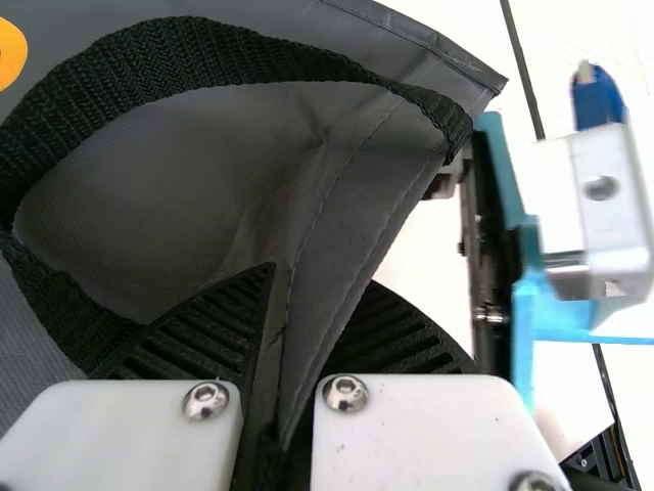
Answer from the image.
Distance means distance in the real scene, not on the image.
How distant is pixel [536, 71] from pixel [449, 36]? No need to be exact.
151 millimetres.

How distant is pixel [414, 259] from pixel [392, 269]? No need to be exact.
27 millimetres.

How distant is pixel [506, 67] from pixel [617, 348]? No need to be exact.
384 millimetres.

